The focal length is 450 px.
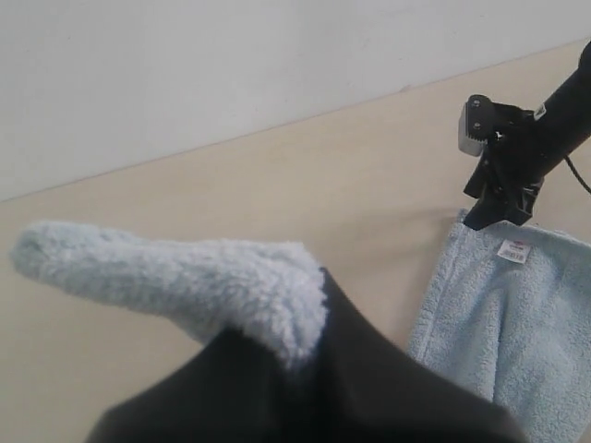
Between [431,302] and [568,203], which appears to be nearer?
[431,302]

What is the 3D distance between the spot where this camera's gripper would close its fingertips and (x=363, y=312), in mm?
426

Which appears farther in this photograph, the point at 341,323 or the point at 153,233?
the point at 153,233

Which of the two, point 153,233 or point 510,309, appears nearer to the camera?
point 510,309

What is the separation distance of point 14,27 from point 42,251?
0.610 meters

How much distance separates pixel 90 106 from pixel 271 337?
2.278ft

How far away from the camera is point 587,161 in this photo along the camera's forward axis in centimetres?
63.7

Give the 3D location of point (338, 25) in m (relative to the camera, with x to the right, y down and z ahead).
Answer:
(0.069, -0.269, 0.700)

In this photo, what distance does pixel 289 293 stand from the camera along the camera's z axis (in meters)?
0.098

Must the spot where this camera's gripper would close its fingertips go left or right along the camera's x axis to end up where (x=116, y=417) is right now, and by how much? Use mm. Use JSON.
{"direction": "left", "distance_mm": 22}

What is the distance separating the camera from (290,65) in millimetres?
725

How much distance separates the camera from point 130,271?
10.3 cm

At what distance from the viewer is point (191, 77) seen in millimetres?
695

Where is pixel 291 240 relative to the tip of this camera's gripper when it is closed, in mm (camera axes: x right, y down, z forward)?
(-5, 22, 497)

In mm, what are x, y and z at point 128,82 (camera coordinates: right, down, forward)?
(-243, -175, 674)

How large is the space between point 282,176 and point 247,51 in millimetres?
196

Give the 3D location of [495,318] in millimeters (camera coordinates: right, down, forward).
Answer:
(211, 124, 481)

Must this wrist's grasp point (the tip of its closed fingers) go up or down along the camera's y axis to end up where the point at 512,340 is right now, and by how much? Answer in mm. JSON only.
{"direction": "down", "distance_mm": 108}

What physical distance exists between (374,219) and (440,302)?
0.146 metres

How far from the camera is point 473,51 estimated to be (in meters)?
0.802

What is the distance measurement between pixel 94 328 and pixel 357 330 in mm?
566

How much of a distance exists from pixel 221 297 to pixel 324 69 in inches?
27.27

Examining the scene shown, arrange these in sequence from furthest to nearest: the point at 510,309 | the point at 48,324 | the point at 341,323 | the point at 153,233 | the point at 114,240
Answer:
the point at 153,233 → the point at 48,324 → the point at 510,309 → the point at 114,240 → the point at 341,323

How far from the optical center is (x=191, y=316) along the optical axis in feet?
0.336

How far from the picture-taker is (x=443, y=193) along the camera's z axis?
636 mm

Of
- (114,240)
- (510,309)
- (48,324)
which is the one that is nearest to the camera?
(114,240)

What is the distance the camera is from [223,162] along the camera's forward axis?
753 millimetres
